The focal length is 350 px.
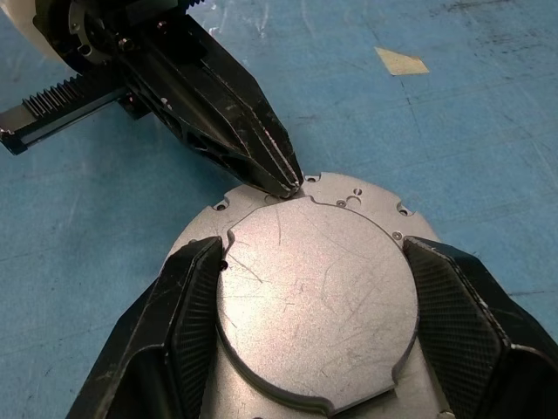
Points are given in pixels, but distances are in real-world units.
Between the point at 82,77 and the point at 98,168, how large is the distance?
50mm

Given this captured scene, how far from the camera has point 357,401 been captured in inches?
2.88

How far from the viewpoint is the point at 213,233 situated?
0.344 ft

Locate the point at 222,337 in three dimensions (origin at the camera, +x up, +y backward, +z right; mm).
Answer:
(-31, -84, -13)

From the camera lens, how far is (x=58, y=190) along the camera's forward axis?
155mm

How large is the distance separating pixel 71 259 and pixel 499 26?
28.9 centimetres

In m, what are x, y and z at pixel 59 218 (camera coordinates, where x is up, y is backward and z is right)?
(-0.003, -0.148, -0.093)

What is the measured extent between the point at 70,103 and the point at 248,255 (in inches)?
3.33

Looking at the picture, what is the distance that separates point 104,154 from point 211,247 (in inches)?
4.25

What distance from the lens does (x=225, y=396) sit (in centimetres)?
7.9

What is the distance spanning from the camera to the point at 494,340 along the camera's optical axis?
6.1 centimetres

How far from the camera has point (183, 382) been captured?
0.217 ft

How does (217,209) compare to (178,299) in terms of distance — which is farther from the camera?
(217,209)

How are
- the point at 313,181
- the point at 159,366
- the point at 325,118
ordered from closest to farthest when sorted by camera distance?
the point at 159,366
the point at 313,181
the point at 325,118

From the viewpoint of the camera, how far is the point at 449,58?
8.28 inches

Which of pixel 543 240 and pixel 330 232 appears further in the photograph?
pixel 543 240

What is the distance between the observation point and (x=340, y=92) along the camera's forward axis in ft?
0.633

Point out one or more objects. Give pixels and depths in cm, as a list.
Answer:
- raised round silver lid [314, 298]: 8.7 cm
